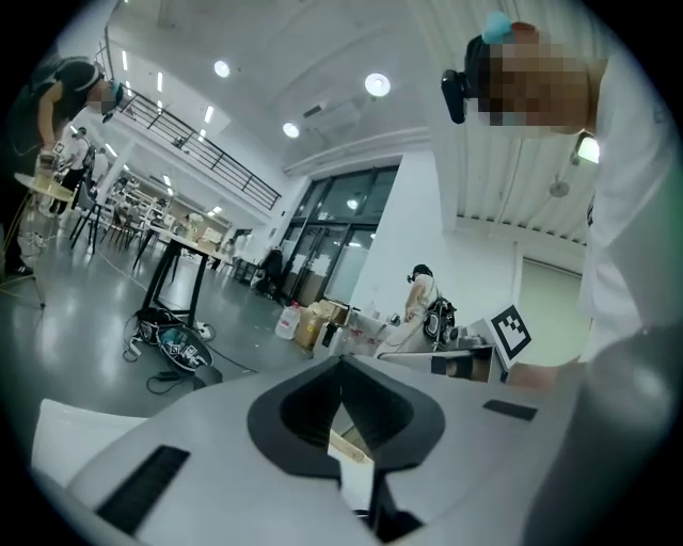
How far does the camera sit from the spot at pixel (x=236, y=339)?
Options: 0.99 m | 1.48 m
1.48 m
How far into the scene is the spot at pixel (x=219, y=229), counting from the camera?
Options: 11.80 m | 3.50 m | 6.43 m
6.43 m
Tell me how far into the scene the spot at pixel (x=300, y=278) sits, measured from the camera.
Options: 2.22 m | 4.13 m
4.13 m
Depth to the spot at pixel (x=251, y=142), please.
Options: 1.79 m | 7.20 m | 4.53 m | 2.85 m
4.53 m
